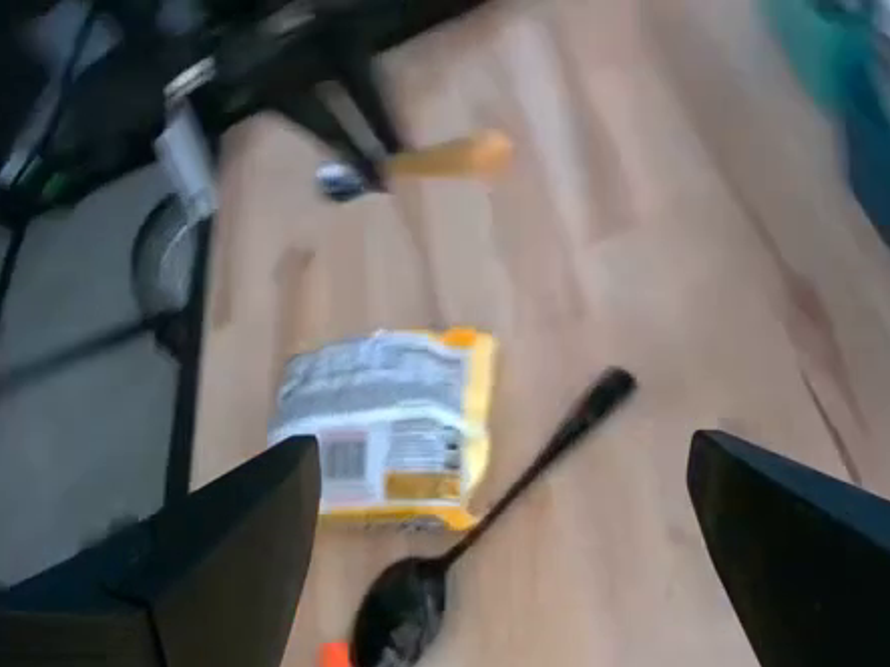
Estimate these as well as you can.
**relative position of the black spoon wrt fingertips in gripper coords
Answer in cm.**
left by 3.7 cm, then down by 16.8 cm, then forward by 16.0 cm

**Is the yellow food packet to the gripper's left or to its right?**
left

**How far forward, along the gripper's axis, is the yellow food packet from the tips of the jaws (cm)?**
22.1 cm

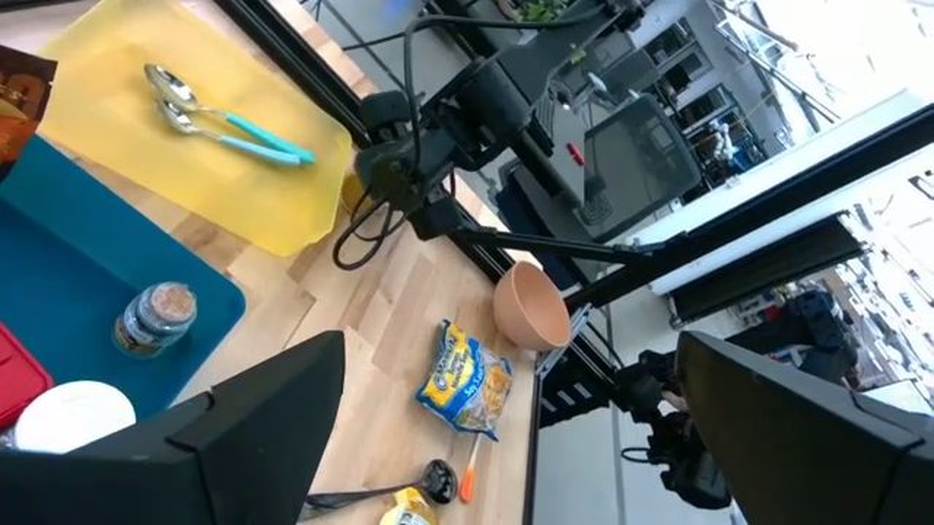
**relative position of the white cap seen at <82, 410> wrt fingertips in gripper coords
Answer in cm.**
left by 19.7 cm, then down by 8.6 cm, then forward by 9.0 cm

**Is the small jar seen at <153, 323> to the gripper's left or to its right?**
left

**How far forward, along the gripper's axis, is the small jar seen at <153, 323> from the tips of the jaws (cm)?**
19.3 cm

